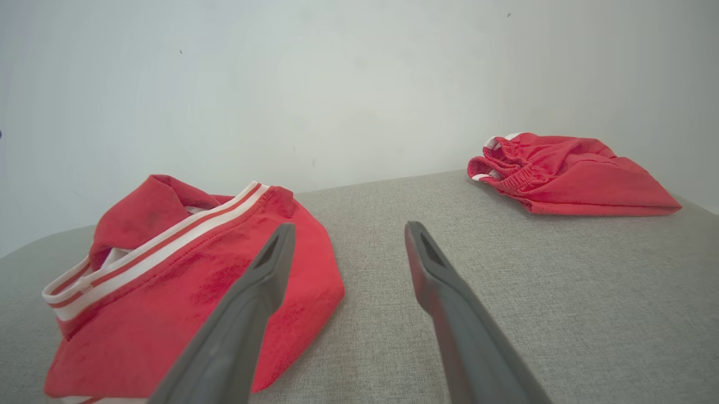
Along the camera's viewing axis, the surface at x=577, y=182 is 11in out.
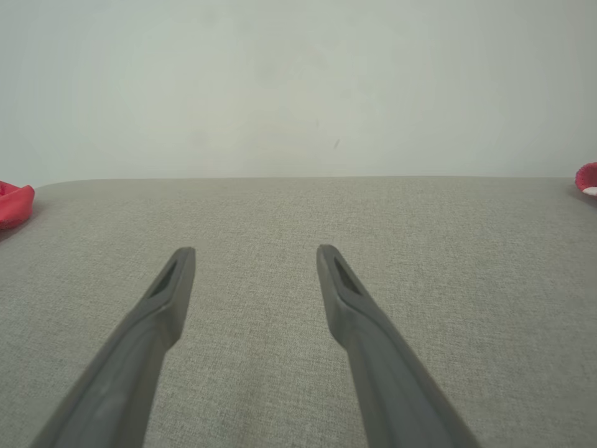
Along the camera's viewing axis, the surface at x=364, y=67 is 19in out.
